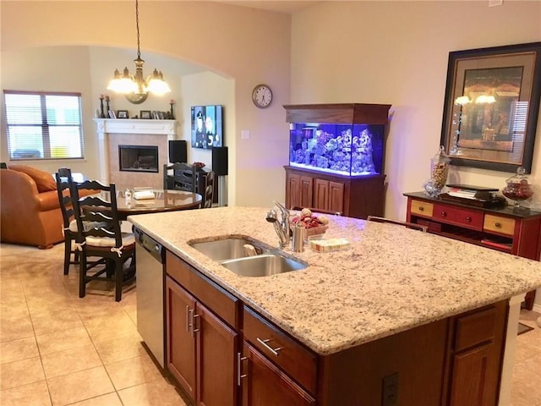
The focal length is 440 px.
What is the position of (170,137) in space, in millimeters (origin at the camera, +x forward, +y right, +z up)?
(9008, -2030, 1327)

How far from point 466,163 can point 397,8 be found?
1.88m

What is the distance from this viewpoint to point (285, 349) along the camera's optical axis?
1491mm

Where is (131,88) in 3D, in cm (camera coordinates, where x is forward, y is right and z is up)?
(396, -124, 102)

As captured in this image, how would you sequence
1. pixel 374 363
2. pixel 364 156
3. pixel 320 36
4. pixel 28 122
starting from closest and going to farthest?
pixel 374 363
pixel 364 156
pixel 320 36
pixel 28 122

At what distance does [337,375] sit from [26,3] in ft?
16.6

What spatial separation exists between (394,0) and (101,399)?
15.2ft

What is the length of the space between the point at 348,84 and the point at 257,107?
140 cm

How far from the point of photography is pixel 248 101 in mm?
6215

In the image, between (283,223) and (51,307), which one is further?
(51,307)

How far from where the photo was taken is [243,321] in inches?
68.9

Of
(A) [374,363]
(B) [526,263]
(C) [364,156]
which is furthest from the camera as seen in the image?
(C) [364,156]

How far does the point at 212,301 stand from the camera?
198cm

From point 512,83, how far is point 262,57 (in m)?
3.44

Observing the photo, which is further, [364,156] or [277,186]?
[277,186]

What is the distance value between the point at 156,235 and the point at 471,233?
277 centimetres

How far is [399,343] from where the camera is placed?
1514 millimetres

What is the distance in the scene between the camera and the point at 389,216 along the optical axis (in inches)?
205

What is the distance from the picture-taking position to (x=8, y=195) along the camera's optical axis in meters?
5.24

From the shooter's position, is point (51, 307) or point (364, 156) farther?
point (364, 156)

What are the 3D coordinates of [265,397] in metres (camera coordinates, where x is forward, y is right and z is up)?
(1.66, -0.02, -0.73)

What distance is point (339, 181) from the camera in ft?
16.0

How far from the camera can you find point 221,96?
7.52 metres
